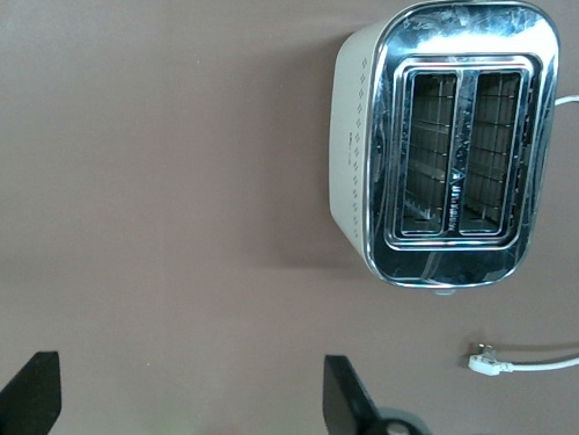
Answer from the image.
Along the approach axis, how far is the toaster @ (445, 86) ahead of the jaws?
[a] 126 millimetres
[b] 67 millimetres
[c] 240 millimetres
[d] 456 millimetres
[c]
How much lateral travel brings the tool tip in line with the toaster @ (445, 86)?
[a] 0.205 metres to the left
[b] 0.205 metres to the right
[b]
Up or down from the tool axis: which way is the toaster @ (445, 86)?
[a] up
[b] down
[a]
